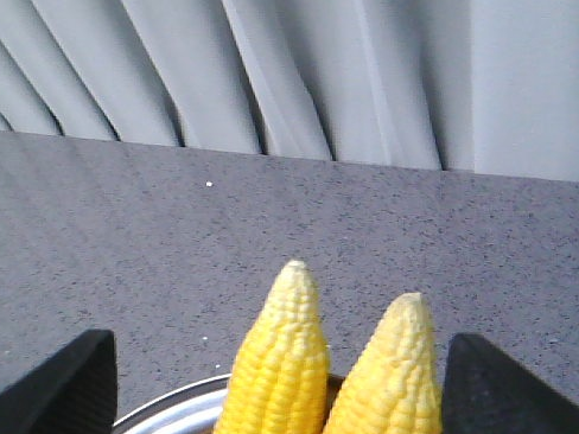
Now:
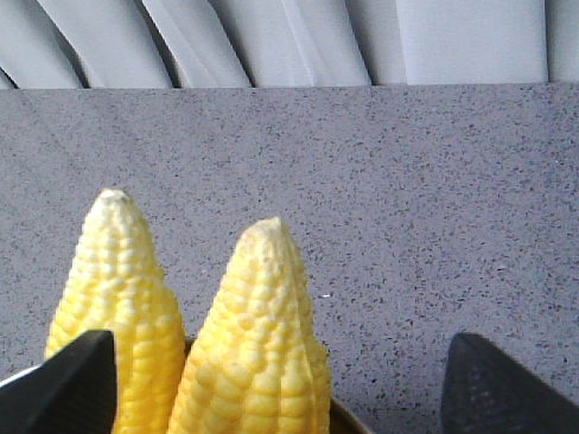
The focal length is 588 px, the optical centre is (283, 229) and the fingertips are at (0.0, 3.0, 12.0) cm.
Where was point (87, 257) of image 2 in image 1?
[278, 306]
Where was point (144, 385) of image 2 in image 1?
[306, 401]
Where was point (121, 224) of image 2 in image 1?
[304, 286]
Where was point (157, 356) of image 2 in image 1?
[316, 381]
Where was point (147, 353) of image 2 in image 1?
[311, 378]
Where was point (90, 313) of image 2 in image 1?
[276, 345]
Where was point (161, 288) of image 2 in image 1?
[320, 333]
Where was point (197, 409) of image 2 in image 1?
[355, 420]
